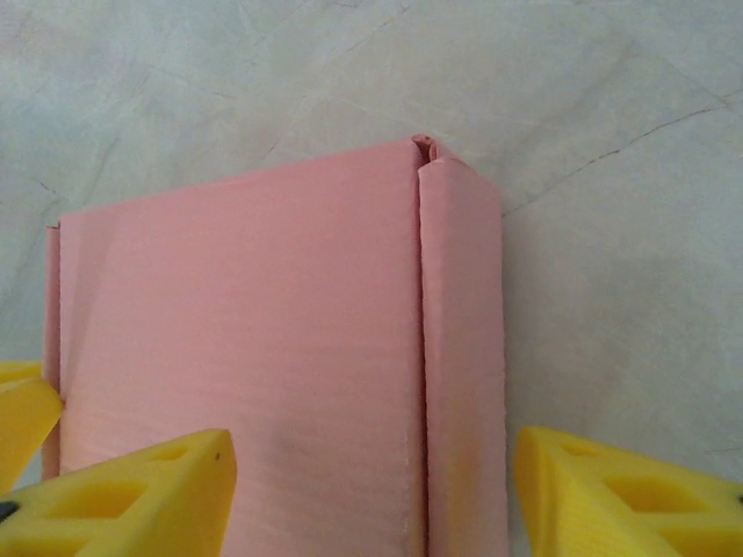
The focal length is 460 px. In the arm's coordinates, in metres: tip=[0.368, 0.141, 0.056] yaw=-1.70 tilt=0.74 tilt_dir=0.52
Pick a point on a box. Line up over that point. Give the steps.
Box: pixel (255, 337)
Where the gripper would land: (373, 452)
Error right in the picture ≈ -0.032 m
Error up in the picture ≈ 0.023 m
Picture right, in the arm's axes = (cos(yaw), sin(yaw)) = (cos(-1.70), sin(-1.70)) = (-0.129, -0.992)
Picture up, in the arm's axes = (-sin(yaw), cos(yaw)) = (0.992, -0.129)
Move = error right × picture right + error up × picture up = -0.032 × (-0.129, -0.992) + 0.023 × (0.992, -0.129) = (0.027, 0.029) m
New position = tip + move = (0.368, 0.141) + (0.027, 0.029) = (0.395, 0.170) m
Length of the move = √(0.027² + 0.029²) = 0.040 m
Lined up already (within 0.02 m)? 0.040 ≥ 0.02, so no
